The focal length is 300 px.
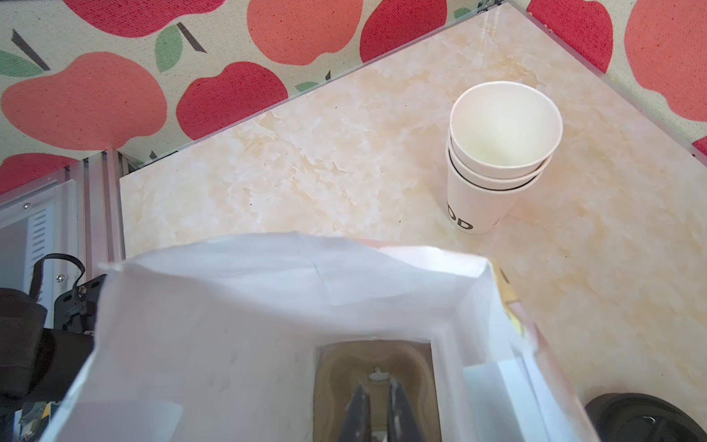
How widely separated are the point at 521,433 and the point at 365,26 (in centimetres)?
58.7

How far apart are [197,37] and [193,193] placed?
0.675 ft

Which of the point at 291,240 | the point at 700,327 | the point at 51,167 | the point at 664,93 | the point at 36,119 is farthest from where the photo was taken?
the point at 51,167

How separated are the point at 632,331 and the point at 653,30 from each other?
365mm

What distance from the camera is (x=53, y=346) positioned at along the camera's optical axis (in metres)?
0.308

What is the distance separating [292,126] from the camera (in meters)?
0.479

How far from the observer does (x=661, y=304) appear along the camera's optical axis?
28.3cm

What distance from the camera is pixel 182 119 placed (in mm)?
530

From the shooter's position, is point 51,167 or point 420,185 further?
point 51,167

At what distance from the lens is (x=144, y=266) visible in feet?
0.322

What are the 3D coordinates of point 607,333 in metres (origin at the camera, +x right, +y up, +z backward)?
(0.258, -0.107, -0.282)

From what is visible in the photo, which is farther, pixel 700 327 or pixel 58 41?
pixel 58 41

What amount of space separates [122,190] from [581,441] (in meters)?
0.578

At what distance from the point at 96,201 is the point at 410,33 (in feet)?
1.925

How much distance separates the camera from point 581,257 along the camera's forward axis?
0.317 m

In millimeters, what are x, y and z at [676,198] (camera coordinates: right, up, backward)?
(381, 24, -323)

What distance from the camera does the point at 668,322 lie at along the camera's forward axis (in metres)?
0.275

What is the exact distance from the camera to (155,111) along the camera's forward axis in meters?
0.504

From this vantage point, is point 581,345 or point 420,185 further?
point 420,185

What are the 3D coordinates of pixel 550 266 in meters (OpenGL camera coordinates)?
(0.222, -0.048, -0.320)

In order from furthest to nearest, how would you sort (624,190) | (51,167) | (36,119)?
1. (51,167)
2. (36,119)
3. (624,190)

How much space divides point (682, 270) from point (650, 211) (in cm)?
6.7

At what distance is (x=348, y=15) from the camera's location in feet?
1.657
